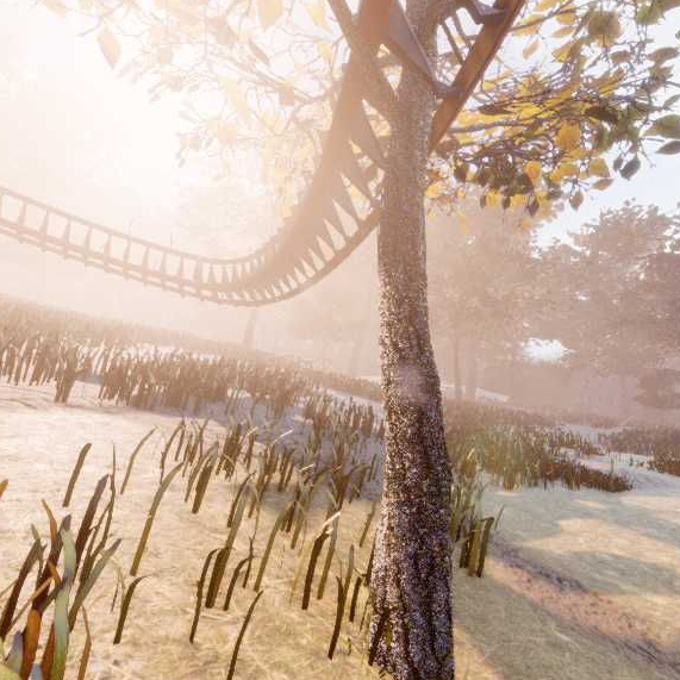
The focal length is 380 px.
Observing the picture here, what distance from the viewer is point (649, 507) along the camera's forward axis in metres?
11.2

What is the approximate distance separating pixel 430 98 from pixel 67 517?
561 centimetres

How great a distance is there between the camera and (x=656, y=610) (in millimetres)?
5671

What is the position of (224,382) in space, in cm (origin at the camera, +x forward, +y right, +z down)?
(1338, -398, 145)

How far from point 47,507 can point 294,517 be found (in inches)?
156

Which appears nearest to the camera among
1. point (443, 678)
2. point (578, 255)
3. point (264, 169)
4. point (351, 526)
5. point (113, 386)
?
point (443, 678)

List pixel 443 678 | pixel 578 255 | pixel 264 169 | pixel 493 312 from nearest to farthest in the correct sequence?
pixel 443 678
pixel 264 169
pixel 493 312
pixel 578 255

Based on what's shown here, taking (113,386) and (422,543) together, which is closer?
(422,543)

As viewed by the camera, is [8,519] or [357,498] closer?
[8,519]

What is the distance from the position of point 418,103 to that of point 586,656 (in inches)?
268

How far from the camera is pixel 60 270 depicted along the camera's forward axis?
176 feet

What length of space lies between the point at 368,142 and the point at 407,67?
1.63m

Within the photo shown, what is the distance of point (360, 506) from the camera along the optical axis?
718 centimetres

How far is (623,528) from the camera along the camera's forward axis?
9.27 meters

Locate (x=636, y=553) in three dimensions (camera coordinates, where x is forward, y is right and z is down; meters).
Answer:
(7.79, 6.12, 4.37)

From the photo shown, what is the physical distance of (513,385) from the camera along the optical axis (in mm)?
75169

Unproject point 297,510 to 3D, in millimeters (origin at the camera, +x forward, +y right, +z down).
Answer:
(6373, -692, 2784)

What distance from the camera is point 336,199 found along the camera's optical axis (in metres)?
8.12

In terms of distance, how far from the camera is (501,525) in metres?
8.40

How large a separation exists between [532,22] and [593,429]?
146ft

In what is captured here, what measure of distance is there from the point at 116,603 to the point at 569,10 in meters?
12.4

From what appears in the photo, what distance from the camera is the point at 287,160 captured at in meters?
12.4

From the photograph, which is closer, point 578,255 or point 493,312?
point 493,312
